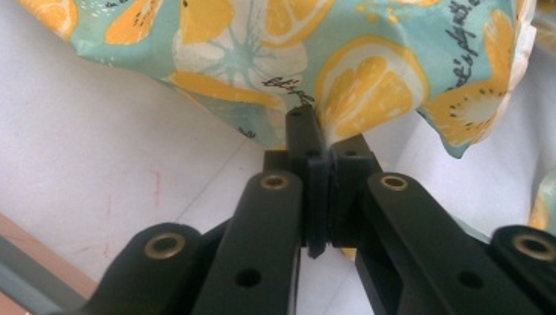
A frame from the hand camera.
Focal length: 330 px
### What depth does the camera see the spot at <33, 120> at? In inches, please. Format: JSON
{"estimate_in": 6.5}

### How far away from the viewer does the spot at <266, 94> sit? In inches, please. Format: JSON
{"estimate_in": 4.9}

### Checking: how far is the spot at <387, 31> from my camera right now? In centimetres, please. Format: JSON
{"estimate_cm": 9.4}

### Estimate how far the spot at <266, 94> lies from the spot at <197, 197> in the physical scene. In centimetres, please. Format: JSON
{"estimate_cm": 7.6}

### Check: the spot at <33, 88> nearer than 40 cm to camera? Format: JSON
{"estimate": true}

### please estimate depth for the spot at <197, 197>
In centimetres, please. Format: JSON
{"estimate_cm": 17.4}

